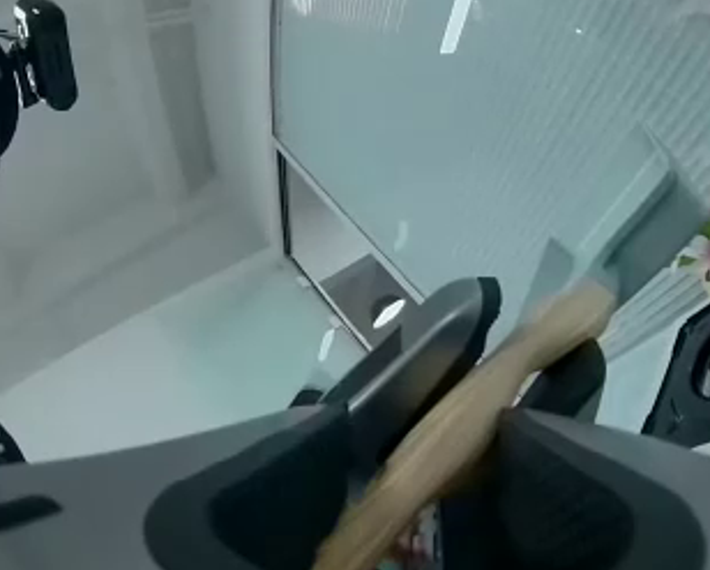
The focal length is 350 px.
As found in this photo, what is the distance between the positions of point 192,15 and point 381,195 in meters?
1.788

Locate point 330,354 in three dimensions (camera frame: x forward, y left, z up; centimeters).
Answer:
(207.1, 14.5, -40.6)

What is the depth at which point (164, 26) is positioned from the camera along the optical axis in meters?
1.668

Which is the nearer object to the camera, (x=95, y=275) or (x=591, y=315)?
(x=591, y=315)

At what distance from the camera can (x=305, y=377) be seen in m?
1.985

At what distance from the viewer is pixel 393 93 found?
0.839m

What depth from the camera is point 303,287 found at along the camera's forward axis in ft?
7.500

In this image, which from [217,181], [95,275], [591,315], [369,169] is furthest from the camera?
[217,181]

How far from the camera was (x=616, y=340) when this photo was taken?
2.154ft

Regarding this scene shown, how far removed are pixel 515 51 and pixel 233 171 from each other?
6.946 ft

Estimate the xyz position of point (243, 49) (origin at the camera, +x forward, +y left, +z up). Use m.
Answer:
(1.369, 0.548, 1.044)

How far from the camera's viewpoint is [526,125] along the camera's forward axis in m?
0.588

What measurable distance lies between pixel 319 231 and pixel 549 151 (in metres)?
1.899

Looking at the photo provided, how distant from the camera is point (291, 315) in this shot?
2.179 metres

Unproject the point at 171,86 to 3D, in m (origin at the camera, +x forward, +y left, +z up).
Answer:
(1.994, 1.254, 1.249)

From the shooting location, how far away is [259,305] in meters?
2.197

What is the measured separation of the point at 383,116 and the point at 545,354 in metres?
0.965

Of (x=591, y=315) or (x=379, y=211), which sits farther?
(x=379, y=211)

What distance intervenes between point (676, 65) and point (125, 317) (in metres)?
2.672

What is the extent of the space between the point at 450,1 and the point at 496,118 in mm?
275

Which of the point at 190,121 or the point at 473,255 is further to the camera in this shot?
the point at 190,121

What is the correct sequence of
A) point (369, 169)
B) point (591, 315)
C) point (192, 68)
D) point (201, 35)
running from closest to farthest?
point (591, 315) → point (369, 169) → point (201, 35) → point (192, 68)

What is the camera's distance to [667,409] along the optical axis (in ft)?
0.784
